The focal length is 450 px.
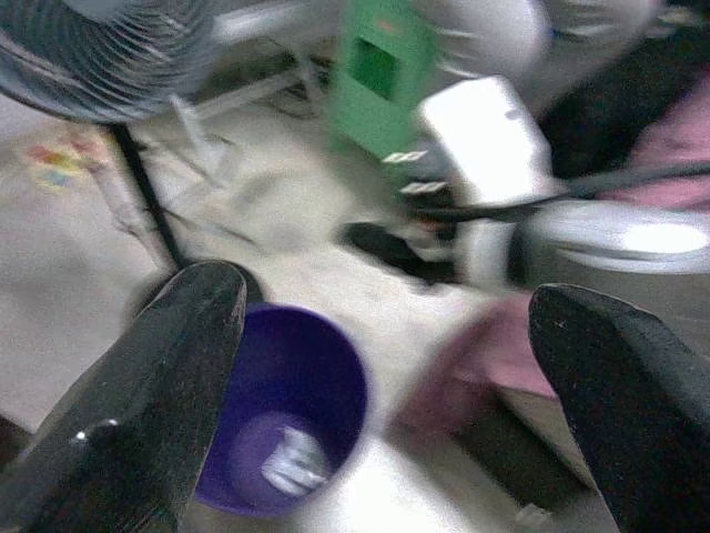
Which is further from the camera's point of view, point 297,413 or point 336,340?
point 297,413

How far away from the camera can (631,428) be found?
0.069 m

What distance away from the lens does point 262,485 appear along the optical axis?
2.471 ft

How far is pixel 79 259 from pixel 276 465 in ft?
2.090

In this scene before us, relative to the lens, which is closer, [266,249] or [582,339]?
[582,339]

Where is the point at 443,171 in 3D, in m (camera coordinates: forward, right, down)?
(0.220, 0.041, -0.047)

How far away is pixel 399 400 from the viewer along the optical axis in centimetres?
88.3

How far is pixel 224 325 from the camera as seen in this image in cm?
8.5

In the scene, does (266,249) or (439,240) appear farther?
(266,249)

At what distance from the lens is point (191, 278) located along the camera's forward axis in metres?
0.084

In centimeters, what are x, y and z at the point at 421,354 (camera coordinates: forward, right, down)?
(94.4, 12.8, 18.3)

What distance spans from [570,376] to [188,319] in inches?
2.78

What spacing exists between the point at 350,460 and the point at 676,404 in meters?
0.549

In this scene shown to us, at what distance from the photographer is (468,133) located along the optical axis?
8.90 inches

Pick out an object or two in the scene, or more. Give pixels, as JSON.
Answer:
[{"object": "bin", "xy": [324, 372]}]

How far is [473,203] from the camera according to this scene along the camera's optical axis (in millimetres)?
215

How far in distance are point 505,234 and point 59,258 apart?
1.063m

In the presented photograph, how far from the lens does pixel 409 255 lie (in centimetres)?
28.2
